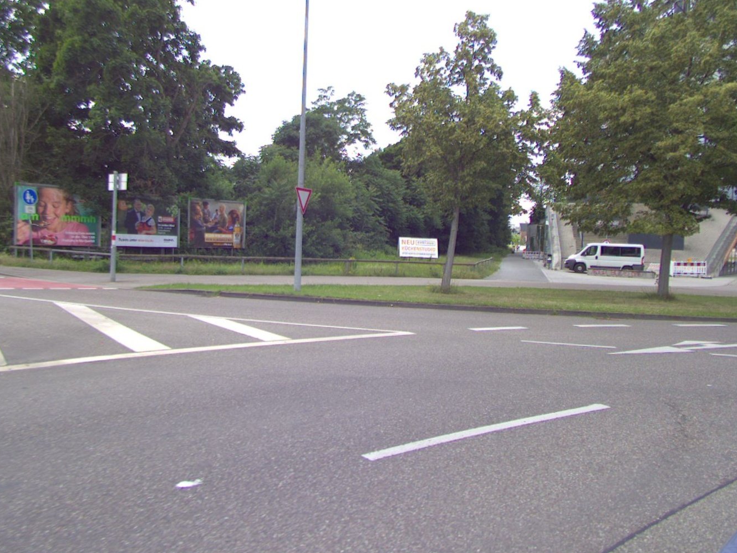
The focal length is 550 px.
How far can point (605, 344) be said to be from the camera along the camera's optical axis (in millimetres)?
9617

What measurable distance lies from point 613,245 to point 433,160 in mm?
27773

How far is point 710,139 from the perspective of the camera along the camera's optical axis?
70.1ft

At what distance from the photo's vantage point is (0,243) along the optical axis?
74.2 ft

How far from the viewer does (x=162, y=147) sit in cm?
2623

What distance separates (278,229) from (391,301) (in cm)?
1866

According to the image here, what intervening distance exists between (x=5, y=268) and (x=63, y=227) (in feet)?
18.2

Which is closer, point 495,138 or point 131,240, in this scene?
point 495,138

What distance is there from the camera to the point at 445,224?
2547 inches

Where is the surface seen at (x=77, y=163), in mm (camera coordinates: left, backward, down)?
(13204, -23662, -4931)

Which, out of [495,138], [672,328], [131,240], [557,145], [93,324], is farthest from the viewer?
[131,240]

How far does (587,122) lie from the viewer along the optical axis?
2113 cm

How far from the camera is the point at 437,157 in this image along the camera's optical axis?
55.8ft

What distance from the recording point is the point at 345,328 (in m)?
10.0

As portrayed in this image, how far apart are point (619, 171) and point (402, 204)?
33.8 m

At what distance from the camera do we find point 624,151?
19577mm

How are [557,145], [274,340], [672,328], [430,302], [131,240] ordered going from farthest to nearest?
[131,240] > [557,145] > [430,302] > [672,328] > [274,340]

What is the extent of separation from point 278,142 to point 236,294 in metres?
32.0

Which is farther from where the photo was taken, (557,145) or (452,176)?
(557,145)

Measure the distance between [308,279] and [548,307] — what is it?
9955 millimetres

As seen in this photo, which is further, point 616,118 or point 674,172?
point 674,172

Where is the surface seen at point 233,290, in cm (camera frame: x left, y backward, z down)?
(382, -1523, 40)

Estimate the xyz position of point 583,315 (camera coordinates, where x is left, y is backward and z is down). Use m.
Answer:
(-5.25, -14.19, 0.92)
